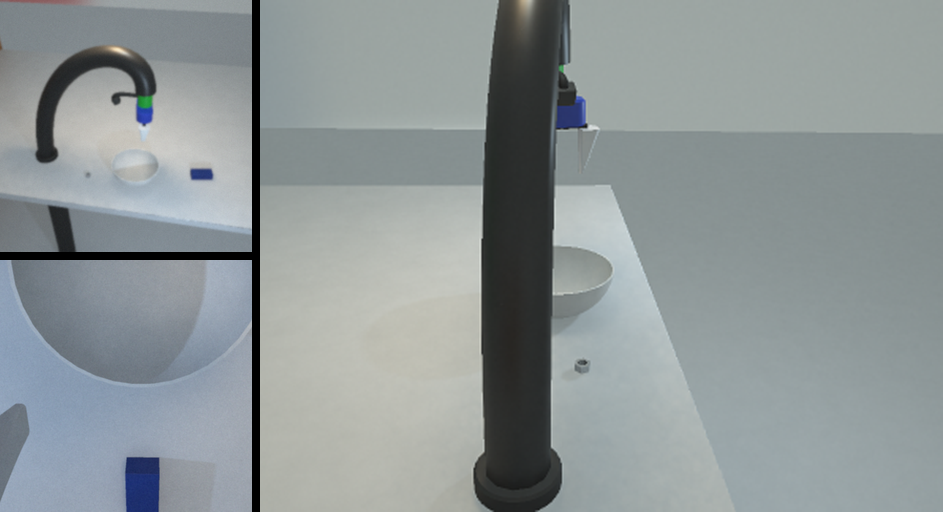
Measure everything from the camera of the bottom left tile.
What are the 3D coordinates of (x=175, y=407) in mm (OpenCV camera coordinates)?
(49, 21, 384)

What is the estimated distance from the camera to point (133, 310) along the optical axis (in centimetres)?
33.2

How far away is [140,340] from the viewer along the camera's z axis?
12.85 inches

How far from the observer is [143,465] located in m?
0.41

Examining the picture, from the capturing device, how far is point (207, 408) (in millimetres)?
382

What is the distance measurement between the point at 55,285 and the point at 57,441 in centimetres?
17.6

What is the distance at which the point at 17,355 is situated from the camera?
367 millimetres

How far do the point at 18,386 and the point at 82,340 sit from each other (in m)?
0.11

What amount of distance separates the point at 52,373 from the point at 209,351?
0.513ft

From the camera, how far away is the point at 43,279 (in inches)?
11.62

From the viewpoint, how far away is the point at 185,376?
0.29m

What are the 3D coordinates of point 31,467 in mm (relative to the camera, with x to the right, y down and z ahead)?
(-104, 90, 432)

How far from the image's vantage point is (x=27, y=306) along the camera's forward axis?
27.8 cm

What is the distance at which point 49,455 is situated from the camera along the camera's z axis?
42.3 centimetres

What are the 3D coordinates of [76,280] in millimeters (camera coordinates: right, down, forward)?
(-40, -86, 316)
